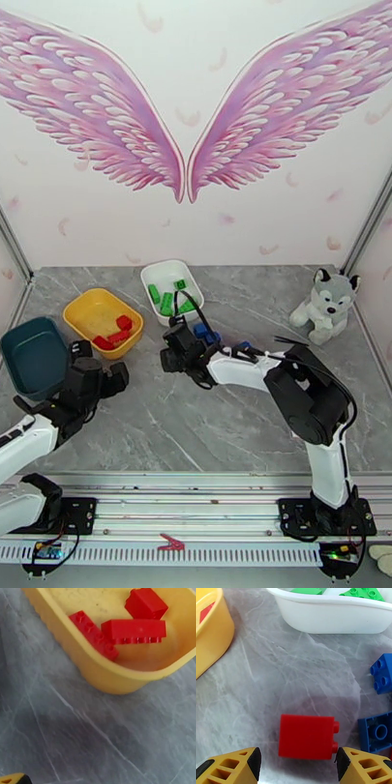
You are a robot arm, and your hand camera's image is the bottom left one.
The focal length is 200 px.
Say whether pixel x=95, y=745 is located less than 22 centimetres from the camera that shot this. Yep
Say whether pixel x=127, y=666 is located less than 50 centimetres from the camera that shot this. Yep
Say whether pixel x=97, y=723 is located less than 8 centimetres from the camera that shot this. Nope
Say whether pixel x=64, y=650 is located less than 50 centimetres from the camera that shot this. Yep
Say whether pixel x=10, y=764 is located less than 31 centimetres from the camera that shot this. Yep
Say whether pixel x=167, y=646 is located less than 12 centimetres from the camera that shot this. Nope
